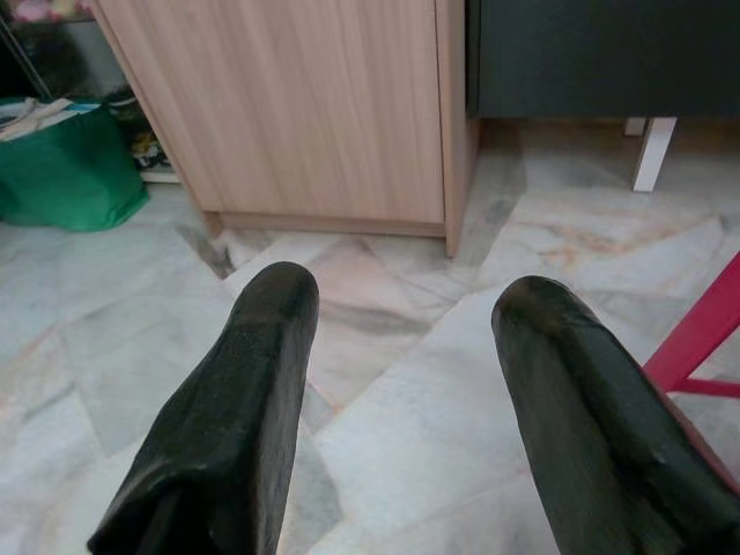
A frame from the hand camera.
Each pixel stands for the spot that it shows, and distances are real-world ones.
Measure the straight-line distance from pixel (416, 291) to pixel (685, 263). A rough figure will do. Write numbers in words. Five hundred four millimetres
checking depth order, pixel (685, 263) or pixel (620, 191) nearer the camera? Pixel (685, 263)
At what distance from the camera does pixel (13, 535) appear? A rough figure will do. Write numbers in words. Six hundred seventy-eight millimetres
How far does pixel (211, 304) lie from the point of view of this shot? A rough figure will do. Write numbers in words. Nine hundred forty-eight millimetres
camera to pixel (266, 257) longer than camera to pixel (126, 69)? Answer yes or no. Yes
